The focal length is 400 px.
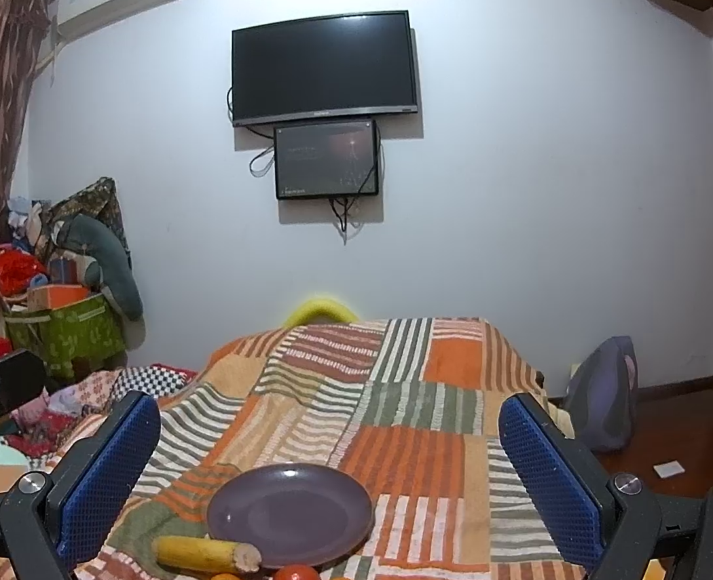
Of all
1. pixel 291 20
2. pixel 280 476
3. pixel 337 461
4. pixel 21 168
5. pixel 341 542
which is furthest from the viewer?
pixel 21 168

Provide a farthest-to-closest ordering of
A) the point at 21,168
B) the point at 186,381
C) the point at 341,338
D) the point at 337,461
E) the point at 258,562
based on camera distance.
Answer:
the point at 21,168 > the point at 186,381 > the point at 341,338 > the point at 337,461 > the point at 258,562

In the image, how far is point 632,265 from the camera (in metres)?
1.468

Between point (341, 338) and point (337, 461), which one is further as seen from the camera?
point (341, 338)

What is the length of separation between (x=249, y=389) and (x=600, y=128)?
162.4cm

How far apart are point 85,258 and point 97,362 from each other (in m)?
0.461

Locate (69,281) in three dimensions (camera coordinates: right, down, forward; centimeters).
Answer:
(-121.6, -3.3, 141.3)

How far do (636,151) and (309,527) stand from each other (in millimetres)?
1807

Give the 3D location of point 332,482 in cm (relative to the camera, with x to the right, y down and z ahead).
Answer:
(-2.8, 24.2, 47.1)

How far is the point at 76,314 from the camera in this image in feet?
4.530

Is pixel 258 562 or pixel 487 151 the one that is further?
pixel 487 151

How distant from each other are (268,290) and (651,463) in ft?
5.602

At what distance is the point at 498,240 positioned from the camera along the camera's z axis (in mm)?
1510

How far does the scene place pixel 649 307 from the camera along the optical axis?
58.88 inches

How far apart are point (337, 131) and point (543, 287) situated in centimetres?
101.2

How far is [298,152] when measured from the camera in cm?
143.6

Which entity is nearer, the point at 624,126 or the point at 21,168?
the point at 624,126

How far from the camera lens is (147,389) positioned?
3.330 feet

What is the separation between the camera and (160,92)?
150.1 cm

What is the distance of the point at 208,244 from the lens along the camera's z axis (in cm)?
162.2

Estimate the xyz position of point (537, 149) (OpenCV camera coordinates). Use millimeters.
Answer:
(721, -548, 1420)

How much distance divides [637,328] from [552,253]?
58.9 cm

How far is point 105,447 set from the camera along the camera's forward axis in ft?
0.263
